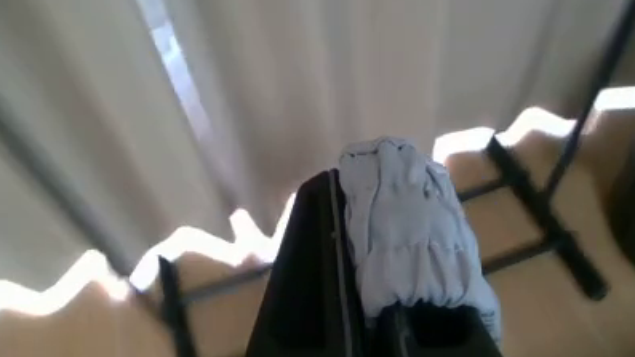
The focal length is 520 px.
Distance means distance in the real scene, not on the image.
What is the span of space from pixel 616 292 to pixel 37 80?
1001 millimetres

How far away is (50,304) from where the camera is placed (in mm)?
1032

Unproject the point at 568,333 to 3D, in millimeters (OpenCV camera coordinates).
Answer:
(439, 271, 902)

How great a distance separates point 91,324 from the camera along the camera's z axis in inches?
39.38

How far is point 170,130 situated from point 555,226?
28.78 inches

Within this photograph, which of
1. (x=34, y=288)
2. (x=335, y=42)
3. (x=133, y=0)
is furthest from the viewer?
(x=34, y=288)

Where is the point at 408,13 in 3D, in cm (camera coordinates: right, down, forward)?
(13.2, -24.1, 77.9)

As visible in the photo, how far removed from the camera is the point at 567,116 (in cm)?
112.5

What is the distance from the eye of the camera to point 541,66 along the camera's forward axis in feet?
3.248

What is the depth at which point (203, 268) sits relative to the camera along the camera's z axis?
104.5 centimetres

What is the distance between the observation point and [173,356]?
944mm

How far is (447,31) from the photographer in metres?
0.832

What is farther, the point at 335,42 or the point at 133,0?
the point at 335,42

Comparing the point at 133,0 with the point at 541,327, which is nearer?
the point at 133,0

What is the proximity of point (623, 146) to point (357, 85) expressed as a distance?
63.7cm

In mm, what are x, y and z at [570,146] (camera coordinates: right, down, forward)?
(417, -53, 872)

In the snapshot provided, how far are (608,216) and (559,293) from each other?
20.4cm

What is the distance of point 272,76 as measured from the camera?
0.799 meters

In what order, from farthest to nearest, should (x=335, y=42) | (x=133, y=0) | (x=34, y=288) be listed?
(x=34, y=288)
(x=335, y=42)
(x=133, y=0)

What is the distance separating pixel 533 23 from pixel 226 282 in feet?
2.379

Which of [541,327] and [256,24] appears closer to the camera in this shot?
[256,24]

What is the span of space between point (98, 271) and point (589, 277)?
37.17 inches

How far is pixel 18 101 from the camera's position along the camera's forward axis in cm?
67.7
